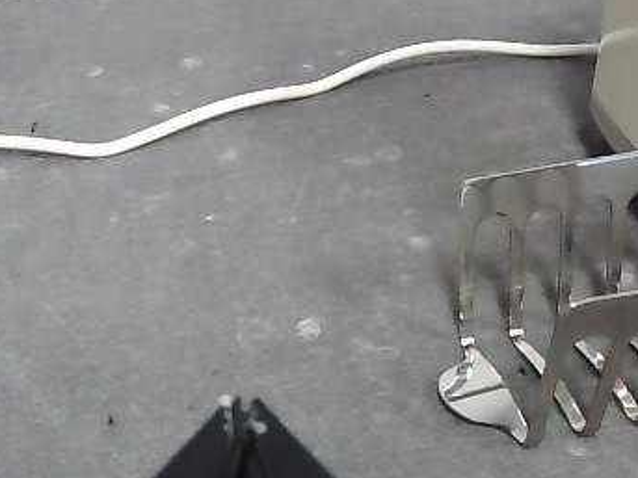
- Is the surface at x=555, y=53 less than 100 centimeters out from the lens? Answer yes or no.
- yes
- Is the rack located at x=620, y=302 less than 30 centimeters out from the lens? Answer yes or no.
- yes
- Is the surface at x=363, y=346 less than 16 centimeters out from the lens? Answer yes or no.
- no
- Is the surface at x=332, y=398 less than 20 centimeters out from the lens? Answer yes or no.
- no
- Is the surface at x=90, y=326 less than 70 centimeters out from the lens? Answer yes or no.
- yes
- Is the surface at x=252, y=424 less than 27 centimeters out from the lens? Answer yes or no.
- yes
